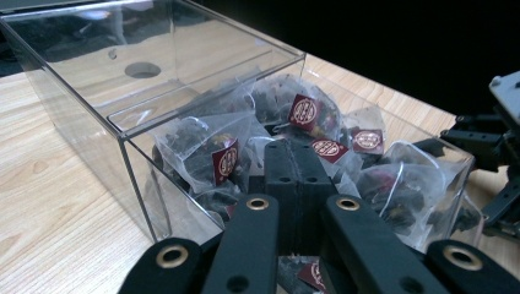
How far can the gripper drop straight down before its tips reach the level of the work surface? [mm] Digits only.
119
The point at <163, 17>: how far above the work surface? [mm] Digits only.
88
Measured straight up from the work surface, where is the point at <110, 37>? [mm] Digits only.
78
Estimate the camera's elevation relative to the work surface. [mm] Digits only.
201
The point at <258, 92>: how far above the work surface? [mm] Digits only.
104
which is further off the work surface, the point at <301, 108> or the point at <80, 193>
point at <301, 108>
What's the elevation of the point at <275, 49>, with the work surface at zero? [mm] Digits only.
109
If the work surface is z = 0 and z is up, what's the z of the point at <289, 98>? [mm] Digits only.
101
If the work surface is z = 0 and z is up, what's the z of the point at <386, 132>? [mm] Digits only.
89
